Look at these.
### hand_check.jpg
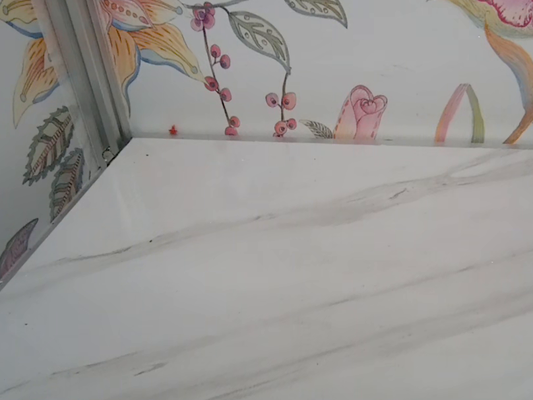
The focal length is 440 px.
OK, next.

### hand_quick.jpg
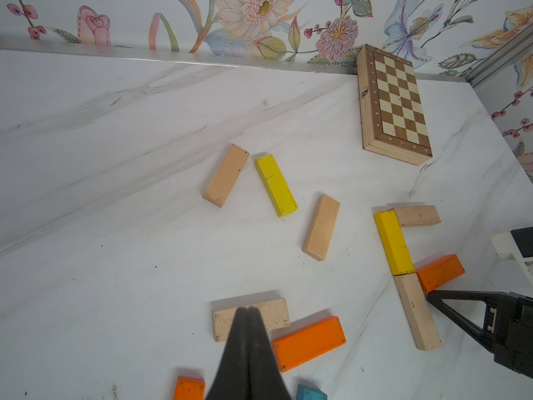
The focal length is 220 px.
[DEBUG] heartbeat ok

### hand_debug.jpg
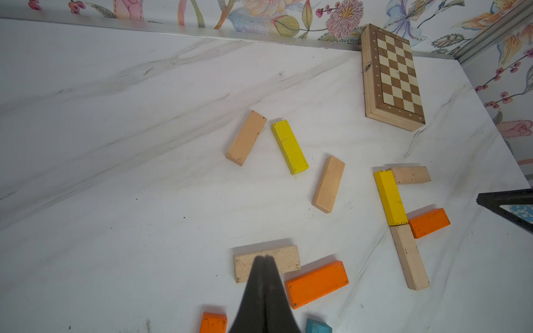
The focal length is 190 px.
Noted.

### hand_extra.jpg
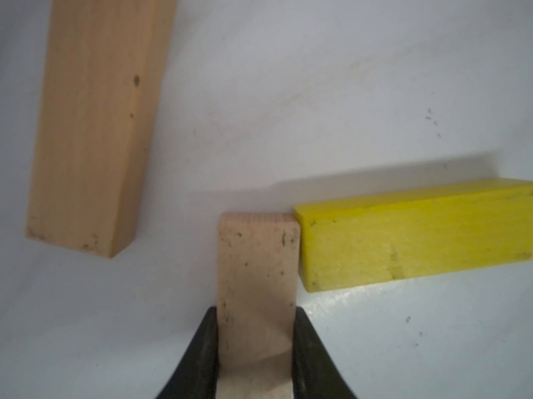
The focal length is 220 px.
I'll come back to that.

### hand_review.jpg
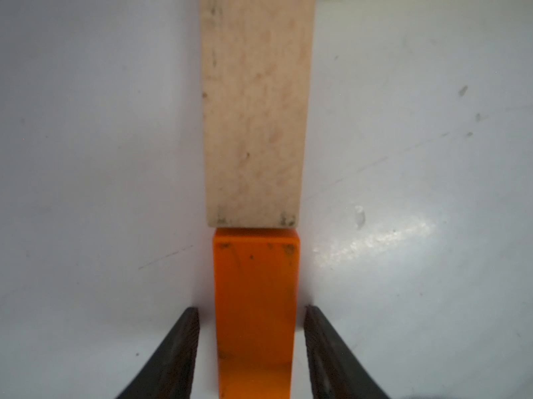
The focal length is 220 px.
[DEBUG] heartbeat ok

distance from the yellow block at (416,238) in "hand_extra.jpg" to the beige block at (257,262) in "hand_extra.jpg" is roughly two inches
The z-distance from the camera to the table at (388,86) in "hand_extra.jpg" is three inches.
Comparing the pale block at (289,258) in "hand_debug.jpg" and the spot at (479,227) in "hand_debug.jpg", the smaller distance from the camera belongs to the pale block at (289,258) in "hand_debug.jpg".
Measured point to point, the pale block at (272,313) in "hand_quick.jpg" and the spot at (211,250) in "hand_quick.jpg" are four inches apart.
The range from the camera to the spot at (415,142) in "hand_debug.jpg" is sixteen inches.
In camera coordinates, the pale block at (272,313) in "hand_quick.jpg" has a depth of eleven inches.
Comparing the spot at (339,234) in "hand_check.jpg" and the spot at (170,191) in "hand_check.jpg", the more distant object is the spot at (170,191) in "hand_check.jpg".
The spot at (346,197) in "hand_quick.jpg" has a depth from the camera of fifteen inches.
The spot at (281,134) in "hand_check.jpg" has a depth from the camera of twenty inches.
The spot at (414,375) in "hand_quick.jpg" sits twelve inches from the camera.
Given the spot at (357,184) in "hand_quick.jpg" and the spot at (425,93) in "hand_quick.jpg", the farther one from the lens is the spot at (425,93) in "hand_quick.jpg".
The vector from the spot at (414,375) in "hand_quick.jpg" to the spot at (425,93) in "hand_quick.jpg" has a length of twenty-one inches.
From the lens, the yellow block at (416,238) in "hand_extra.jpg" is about three inches away.
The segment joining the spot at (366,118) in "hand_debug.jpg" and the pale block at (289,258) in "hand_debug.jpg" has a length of twelve inches.
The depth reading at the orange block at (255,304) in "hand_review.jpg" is three inches.
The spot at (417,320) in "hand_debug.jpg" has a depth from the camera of eleven inches.
